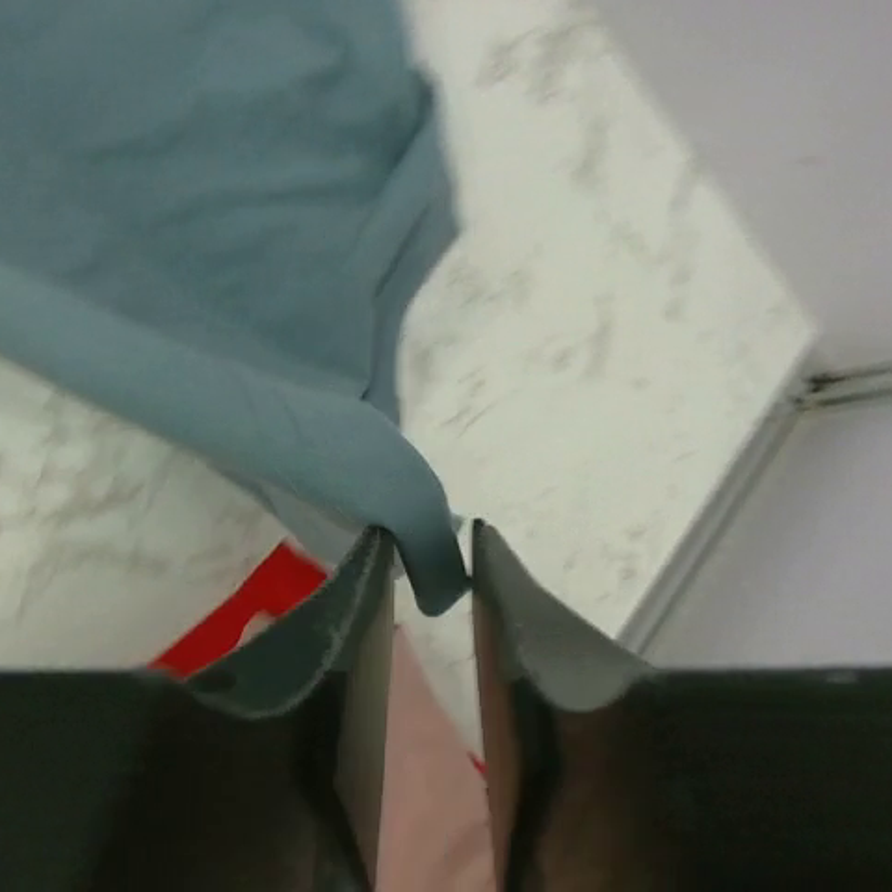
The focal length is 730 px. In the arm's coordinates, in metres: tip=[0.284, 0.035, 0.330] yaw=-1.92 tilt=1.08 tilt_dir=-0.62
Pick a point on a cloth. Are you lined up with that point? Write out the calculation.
Cloth: pixel (173, 203)
Going straight down, the gripper lands at: (424, 549)
Error right in the image ≈ -0.026 m
Error up in the image ≈ 0.209 m
Image right, in the arm's axes = (cos(yaw), sin(yaw)) = (cos(-1.92), sin(-1.92)) = (-0.342, -0.940)
Image up, in the arm's axes = (-sin(yaw), cos(yaw)) = (0.940, -0.342)
Move = error right · image right + error up · image up = -0.026 · (-0.342, -0.940) + 0.209 · (0.940, -0.342) = (0.205, -0.047) m
Target = tip + move = (0.284, 0.035) + (0.205, -0.047) = (0.489, -0.012) m
Length of the move = √(0.205² + (-0.047)²) = 0.210 m
Lined up (within 0.02 m)? 0.210 ≥ 0.02, so no
